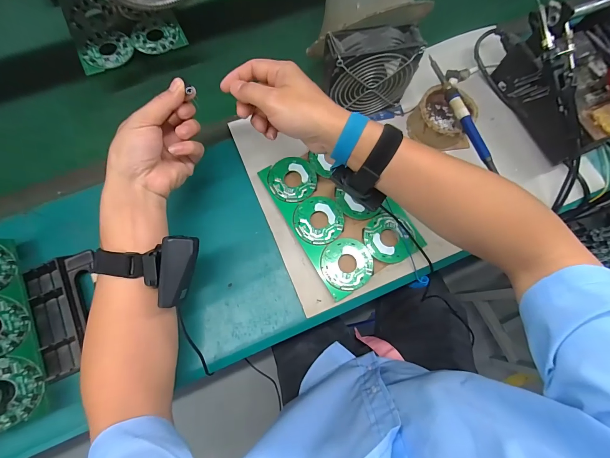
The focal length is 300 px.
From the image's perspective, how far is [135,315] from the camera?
298 mm

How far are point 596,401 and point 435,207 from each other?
0.620 feet

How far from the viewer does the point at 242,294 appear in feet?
1.312

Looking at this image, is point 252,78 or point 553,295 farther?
point 252,78

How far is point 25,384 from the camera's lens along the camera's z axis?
0.320 metres

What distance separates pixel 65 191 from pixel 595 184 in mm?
788

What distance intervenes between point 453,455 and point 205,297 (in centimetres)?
30.8

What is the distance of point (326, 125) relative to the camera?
0.956 ft

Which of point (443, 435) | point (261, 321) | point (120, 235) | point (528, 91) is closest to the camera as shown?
point (443, 435)

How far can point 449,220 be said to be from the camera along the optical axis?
312mm

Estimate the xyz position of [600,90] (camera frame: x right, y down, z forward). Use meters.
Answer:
(0.407, -0.191, 0.408)

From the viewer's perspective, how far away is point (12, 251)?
368 millimetres

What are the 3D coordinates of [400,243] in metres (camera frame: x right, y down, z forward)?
(0.131, 0.020, 0.409)

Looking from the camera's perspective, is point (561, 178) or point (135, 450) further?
point (561, 178)

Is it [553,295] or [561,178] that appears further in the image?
[561,178]

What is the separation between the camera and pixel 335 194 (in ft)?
1.404

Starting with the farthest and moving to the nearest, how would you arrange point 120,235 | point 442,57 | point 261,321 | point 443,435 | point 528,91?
point 442,57 → point 528,91 → point 261,321 → point 120,235 → point 443,435

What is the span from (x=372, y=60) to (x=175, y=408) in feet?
3.444

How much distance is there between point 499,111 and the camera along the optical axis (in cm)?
47.5

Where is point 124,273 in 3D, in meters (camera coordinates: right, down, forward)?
(-0.178, 0.044, 0.293)

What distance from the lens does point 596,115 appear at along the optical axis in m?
0.391

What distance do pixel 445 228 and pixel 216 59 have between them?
1.586ft

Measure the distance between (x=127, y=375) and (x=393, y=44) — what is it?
466 mm
